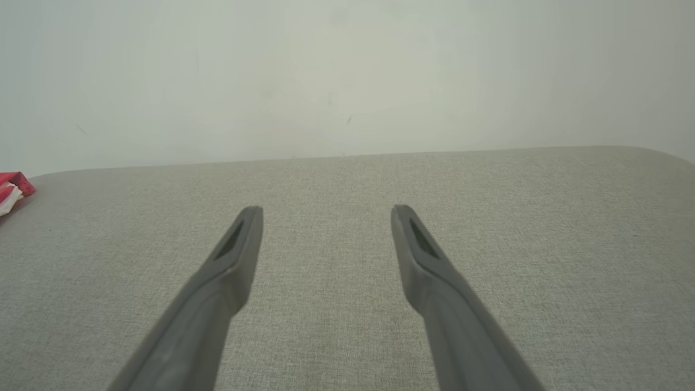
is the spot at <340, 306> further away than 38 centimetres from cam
no
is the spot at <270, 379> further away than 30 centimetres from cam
no
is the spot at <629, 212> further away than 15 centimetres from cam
yes
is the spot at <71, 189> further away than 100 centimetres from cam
no
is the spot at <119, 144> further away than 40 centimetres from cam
yes
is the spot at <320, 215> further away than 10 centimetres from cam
yes
